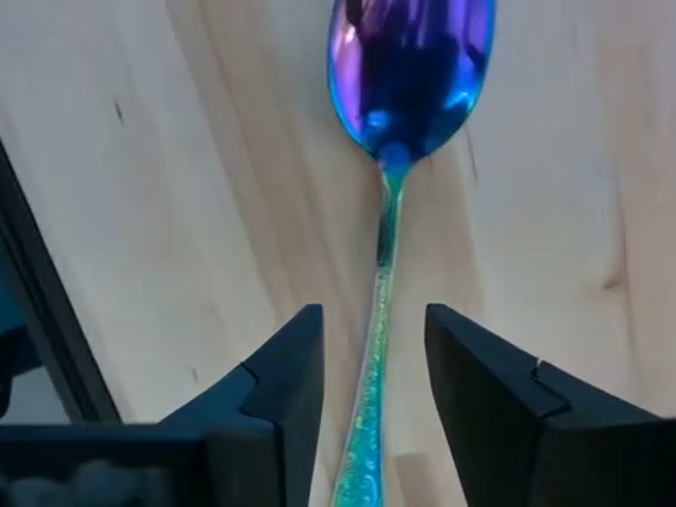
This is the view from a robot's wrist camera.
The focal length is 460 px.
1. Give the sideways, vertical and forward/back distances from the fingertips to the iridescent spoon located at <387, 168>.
Right by 0.3 centimeters, then up by 3.0 centimeters, then forward by 4.2 centimeters.
